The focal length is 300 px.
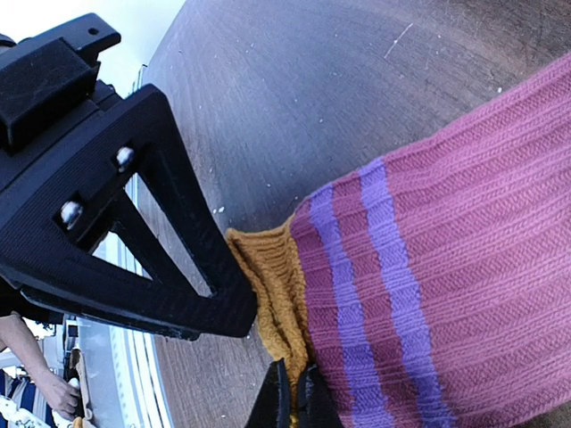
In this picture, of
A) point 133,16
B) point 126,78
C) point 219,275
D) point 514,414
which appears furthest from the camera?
point 126,78

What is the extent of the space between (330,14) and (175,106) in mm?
188

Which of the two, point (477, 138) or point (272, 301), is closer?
point (477, 138)

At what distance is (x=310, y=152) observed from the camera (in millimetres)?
118

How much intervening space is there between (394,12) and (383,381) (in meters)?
0.13

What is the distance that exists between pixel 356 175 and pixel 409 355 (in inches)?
2.16

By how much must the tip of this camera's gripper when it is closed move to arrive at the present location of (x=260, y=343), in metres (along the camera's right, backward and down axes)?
(-0.014, -0.025, 0.000)

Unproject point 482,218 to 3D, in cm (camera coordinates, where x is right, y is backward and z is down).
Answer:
(4.6, -6.2, 0.1)

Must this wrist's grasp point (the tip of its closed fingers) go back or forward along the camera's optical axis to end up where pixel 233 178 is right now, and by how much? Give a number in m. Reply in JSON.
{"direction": "forward", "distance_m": 0.064}

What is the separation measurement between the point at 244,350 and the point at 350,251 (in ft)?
0.24

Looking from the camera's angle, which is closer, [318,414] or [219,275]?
[318,414]

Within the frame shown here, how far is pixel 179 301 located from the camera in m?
0.08

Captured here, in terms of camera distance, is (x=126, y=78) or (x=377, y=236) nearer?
(x=377, y=236)

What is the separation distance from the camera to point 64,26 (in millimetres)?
60

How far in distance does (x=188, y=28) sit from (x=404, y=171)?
1.203 ft

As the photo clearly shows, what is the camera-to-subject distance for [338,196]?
0.09 meters

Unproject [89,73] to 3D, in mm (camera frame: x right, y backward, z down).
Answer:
(-59, -69, -41)

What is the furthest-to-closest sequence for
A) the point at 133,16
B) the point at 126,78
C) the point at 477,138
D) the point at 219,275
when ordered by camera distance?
1. the point at 126,78
2. the point at 133,16
3. the point at 219,275
4. the point at 477,138

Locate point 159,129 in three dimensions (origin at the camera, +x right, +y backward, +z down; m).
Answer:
(-0.037, -0.078, -0.023)

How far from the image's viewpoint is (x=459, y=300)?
62 millimetres

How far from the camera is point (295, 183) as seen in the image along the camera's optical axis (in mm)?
121

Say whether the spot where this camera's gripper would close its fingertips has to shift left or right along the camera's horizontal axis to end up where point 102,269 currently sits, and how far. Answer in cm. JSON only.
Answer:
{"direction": "left", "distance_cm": 4.6}

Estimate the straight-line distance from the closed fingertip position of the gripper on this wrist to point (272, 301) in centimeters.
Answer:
2.6

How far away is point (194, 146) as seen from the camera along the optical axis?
20.5cm

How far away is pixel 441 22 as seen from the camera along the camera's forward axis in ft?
0.27

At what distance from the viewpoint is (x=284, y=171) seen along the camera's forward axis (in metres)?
0.13

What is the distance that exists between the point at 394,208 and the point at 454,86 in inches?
1.72
